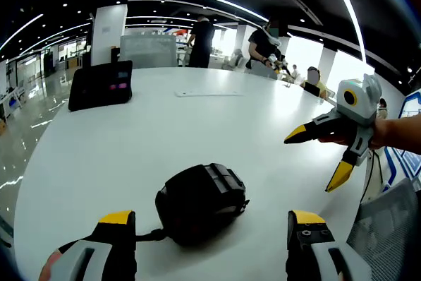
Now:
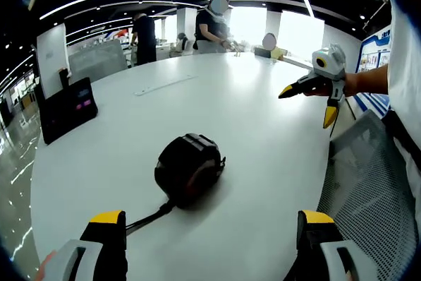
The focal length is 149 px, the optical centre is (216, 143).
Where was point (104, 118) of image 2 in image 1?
[135, 107]
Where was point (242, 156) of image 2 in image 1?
[268, 201]
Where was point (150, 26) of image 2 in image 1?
[208, 32]
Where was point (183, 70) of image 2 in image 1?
[231, 85]
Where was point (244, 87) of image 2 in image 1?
[288, 120]
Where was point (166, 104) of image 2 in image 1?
[203, 114]
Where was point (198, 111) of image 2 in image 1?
[235, 133]
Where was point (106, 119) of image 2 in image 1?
[137, 109]
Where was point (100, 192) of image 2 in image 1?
[98, 183]
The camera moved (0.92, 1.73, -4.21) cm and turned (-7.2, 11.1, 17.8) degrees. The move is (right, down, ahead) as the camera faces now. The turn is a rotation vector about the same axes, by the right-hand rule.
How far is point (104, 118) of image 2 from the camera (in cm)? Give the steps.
In image 1: (135, 107)
Lens distortion: too large to triangulate
Depth by eye ≈ 35.2 cm
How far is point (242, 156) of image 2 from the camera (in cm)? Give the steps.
In image 1: (268, 201)
Lens distortion: too large to triangulate
Depth by eye ≈ 27.8 cm
